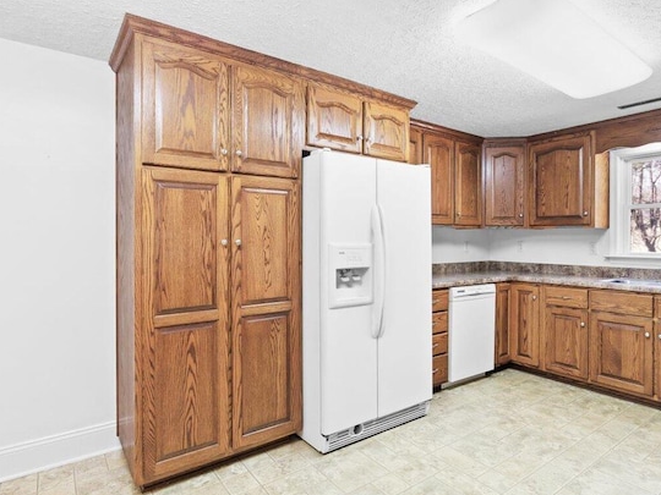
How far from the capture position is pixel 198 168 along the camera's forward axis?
2.21 meters

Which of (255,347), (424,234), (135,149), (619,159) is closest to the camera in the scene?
(135,149)

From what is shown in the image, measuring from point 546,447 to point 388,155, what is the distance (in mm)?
2189

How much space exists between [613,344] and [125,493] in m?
3.54

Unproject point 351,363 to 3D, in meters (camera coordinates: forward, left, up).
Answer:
(2.51, -0.13, -0.71)

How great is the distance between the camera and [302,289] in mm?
2590

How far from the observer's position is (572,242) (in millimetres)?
4057

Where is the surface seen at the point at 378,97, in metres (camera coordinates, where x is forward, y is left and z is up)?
(2.96, -0.35, 1.09)

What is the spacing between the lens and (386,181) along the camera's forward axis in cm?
267

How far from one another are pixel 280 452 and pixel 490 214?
3069mm

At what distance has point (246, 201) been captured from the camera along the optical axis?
2.38 m

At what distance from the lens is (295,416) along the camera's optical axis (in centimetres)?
256

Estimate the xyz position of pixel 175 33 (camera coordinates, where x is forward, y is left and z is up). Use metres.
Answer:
(2.11, 0.79, 1.09)

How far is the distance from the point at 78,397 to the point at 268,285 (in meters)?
1.29

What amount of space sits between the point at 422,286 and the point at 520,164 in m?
2.19

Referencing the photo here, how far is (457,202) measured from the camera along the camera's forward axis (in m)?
4.00

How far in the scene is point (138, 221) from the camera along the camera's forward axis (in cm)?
206

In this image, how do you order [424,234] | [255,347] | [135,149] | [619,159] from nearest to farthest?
[135,149] → [255,347] → [424,234] → [619,159]

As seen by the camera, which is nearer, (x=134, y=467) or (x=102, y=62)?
(x=134, y=467)

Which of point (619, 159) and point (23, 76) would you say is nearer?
point (23, 76)

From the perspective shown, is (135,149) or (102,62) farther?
(102,62)

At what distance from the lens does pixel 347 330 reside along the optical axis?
2.49 m

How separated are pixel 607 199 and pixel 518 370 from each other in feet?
6.04
